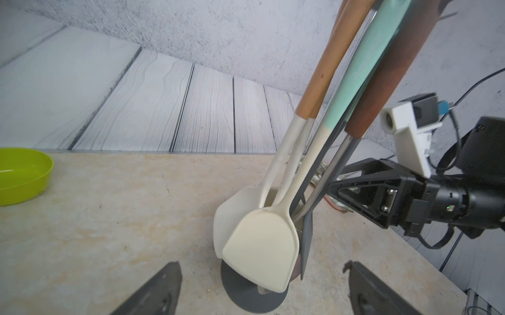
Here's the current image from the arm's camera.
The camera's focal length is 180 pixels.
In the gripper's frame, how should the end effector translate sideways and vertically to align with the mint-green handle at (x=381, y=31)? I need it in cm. Move the gripper 9.8 cm to the right and 11.5 cm up.
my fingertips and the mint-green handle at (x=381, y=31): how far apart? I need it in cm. Close to 18.7 cm.
